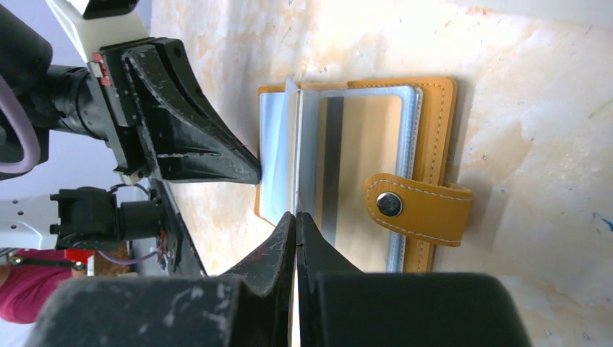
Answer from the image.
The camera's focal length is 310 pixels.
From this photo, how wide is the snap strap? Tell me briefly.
The snap strap is approximately 0.022 m in width.

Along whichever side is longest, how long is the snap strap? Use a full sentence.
The actual length of the snap strap is close to 0.039 m.

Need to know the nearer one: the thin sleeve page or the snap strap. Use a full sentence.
From the camera's viewpoint, the closer of the thin sleeve page and the snap strap is the snap strap.

